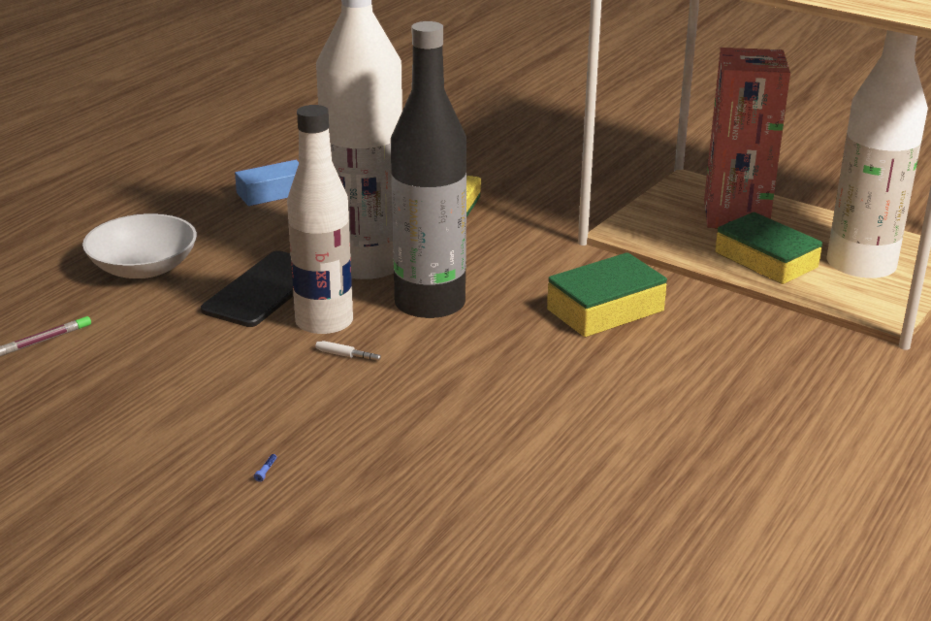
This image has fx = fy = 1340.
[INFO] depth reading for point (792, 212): 5.2 feet
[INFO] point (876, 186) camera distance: 4.6 feet
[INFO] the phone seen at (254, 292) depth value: 4.7 feet
